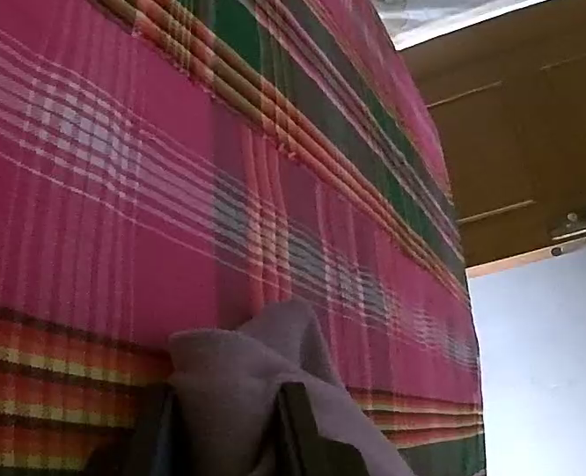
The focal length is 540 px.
Distance of the surface at (350, 20) from the lens? (Unit: centimetres)
approximately 43.6 centimetres

Looking at this photo, what's the depth of the surface at (325, 59)? (Unit: centimetres)
approximately 33.0 centimetres

For the log: distance between the surface at (325, 59) and the surface at (350, 20)? (Unit: centimetres)
approximately 13.3 centimetres

